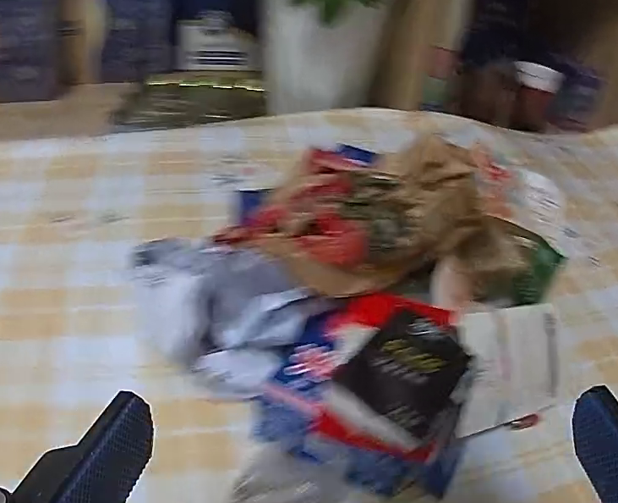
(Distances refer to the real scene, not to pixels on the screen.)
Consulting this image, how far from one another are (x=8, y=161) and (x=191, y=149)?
0.661 feet

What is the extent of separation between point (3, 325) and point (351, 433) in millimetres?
245

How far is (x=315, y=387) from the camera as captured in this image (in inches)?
10.29

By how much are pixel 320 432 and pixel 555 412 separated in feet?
0.56

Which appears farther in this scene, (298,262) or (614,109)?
(614,109)

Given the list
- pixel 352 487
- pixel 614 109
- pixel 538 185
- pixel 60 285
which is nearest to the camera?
pixel 352 487

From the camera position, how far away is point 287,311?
279 millimetres

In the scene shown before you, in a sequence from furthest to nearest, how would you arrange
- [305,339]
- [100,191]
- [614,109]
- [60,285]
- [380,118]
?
[614,109]
[380,118]
[100,191]
[60,285]
[305,339]

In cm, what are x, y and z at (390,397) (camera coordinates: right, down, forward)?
(3.3, 6.1, 21.0)

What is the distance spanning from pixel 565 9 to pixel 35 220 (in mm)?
953

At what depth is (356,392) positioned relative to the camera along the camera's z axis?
21.2cm

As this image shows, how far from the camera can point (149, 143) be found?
53.5 centimetres

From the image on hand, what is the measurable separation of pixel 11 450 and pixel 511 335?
29.1 cm

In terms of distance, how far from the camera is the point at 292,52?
0.60m

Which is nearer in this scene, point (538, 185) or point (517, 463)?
point (517, 463)

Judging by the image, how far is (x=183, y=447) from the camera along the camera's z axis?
10.42 inches

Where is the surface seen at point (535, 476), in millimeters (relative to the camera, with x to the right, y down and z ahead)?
(131, 134, 267)

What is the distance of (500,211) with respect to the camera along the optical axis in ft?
1.18

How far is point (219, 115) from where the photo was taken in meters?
0.68

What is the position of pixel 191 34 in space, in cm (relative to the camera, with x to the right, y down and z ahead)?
(-19.4, -34.6, 77.3)

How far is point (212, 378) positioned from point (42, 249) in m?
0.19

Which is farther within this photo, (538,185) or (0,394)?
(538,185)

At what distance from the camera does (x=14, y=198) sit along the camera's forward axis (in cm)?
42.7
